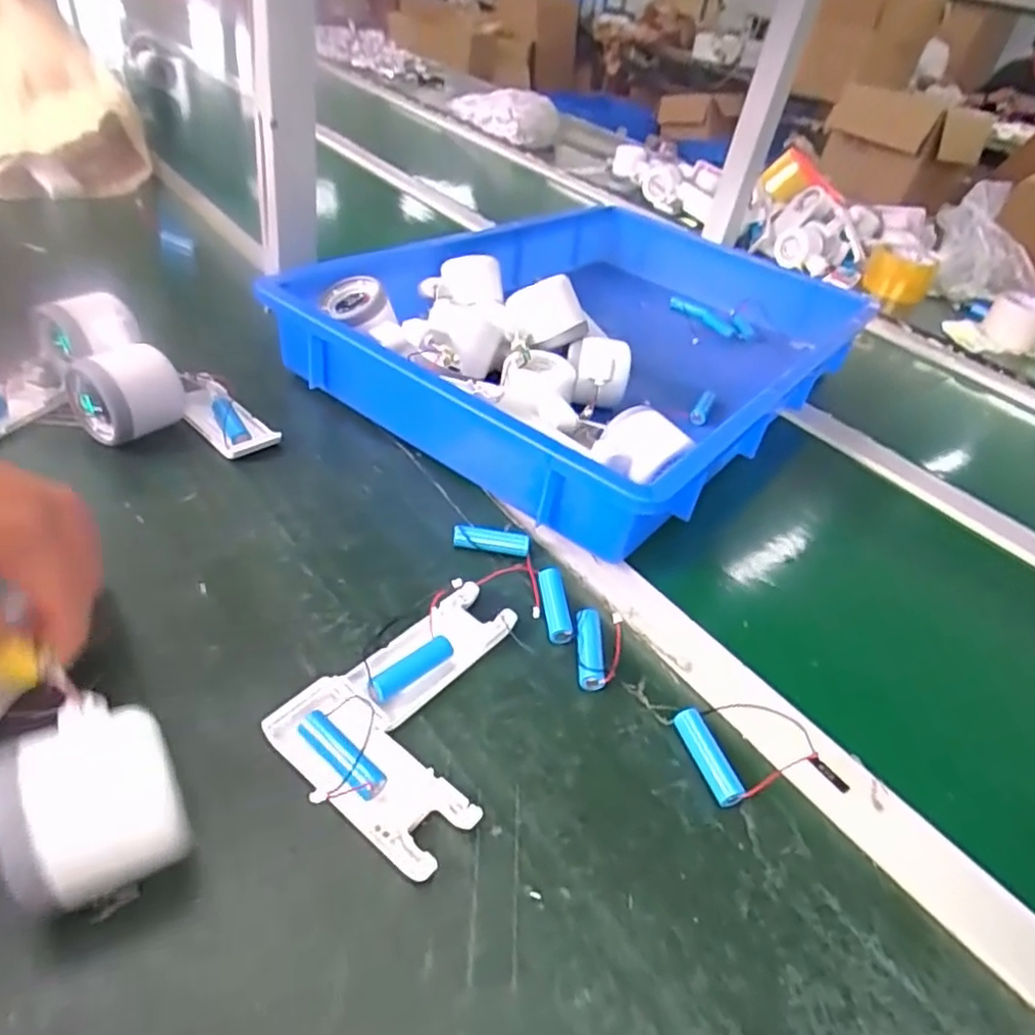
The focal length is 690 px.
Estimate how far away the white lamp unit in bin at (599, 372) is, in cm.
57.8
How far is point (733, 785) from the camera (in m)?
0.36
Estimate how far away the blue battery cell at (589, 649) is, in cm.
39.7
